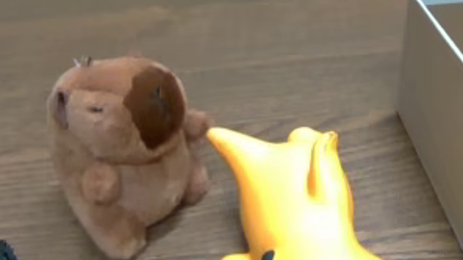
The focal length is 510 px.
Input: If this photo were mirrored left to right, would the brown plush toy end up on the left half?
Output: no
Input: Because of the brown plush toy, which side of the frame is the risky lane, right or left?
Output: left
